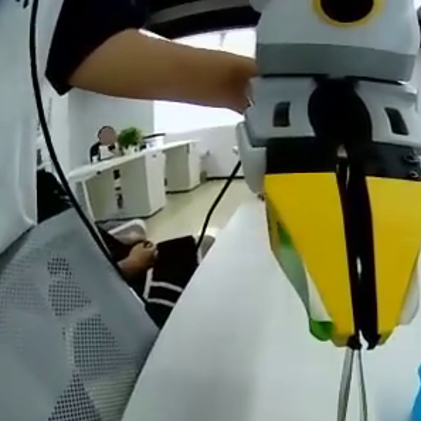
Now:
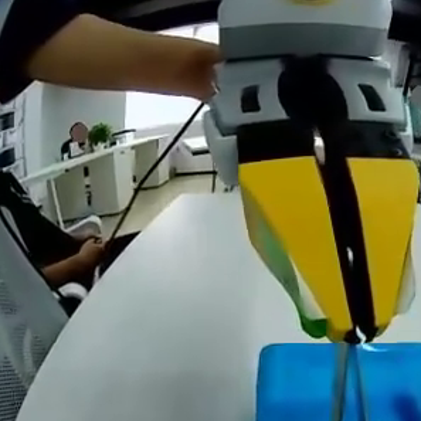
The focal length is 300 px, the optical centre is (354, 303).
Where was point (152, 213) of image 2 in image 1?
[186, 217]
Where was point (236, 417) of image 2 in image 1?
out of view
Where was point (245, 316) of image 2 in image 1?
hidden
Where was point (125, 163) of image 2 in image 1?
[157, 167]
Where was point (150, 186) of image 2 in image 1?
[181, 190]
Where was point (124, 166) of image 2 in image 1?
[155, 169]
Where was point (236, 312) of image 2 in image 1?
hidden
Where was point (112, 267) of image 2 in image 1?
[196, 276]
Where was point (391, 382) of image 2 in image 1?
out of view
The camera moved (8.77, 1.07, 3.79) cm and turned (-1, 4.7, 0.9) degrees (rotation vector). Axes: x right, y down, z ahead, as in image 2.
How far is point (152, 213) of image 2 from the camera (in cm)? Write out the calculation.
Same point in image 1: (186, 217)
Lens distortion: too large to triangulate
Estimated depth: about 235.9 cm
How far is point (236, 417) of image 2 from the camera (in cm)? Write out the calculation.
Same point in image 1: out of view, so can't triangulate
Estimated depth: about 18.9 cm
